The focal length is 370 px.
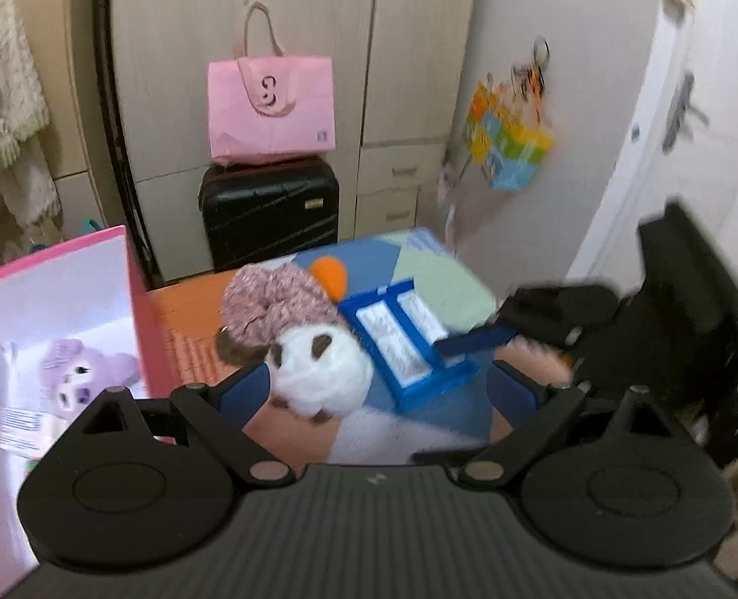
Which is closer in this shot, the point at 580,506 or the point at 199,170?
the point at 580,506

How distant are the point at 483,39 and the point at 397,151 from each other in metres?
0.489

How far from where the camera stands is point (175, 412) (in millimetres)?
83

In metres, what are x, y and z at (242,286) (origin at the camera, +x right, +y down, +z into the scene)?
(-0.121, -0.011, 0.337)

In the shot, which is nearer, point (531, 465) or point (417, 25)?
point (531, 465)

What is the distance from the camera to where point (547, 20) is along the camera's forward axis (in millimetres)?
654

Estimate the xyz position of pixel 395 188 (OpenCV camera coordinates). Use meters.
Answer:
(0.094, -0.394, 1.265)

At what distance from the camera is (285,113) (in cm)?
78.9

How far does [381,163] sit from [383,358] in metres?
0.980

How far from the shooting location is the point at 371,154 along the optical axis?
112.2 cm

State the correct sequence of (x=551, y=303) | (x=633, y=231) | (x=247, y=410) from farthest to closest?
(x=633, y=231), (x=551, y=303), (x=247, y=410)

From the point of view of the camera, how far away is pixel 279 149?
2.684ft

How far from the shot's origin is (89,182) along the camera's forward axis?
849 millimetres

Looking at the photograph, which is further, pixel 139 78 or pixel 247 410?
pixel 139 78

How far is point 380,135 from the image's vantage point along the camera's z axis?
1085mm

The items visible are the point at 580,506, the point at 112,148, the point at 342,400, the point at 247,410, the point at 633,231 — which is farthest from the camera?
the point at 633,231

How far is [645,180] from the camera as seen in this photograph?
683 mm

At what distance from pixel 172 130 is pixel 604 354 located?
3.343 feet

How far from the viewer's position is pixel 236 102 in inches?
29.08

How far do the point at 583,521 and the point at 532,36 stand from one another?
108.4 centimetres

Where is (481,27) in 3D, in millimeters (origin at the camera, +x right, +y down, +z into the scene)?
(356, -855, 885)

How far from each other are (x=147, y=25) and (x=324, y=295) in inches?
32.92

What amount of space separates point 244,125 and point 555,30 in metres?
0.820
